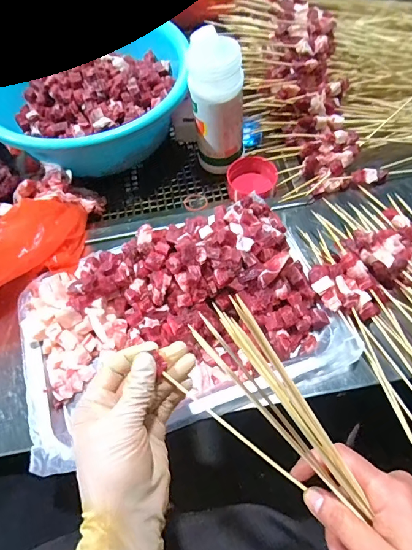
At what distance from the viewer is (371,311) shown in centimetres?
38.1

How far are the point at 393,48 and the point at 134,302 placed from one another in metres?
0.476

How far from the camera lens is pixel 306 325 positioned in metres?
0.379

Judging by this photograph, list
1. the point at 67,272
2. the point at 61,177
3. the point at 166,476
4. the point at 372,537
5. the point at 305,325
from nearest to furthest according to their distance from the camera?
the point at 372,537
the point at 166,476
the point at 305,325
the point at 67,272
the point at 61,177

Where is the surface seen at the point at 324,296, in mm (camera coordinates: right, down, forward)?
(120, 22, 386)

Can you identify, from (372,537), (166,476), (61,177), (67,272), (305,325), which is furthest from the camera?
(61,177)

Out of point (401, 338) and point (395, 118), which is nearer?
point (401, 338)

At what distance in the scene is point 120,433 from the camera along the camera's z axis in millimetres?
248

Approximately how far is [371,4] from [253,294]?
530 millimetres

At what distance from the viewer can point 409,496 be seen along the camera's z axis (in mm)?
229

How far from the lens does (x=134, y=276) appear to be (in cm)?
40.2

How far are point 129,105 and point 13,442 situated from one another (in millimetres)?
429

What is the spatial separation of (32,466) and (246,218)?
30.9cm

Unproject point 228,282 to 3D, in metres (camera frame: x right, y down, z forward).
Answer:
(0.022, 0.007, 0.372)

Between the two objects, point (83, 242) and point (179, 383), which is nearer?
point (179, 383)

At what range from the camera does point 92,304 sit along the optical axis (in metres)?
0.394

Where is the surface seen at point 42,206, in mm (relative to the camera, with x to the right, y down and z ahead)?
(-186, -78, 433)

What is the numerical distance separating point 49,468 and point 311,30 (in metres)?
0.552

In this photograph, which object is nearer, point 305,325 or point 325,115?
point 305,325

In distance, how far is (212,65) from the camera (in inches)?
16.62

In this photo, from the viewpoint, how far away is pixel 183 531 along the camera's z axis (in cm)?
42.3

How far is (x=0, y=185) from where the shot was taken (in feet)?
1.513

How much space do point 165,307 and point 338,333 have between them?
0.177 m
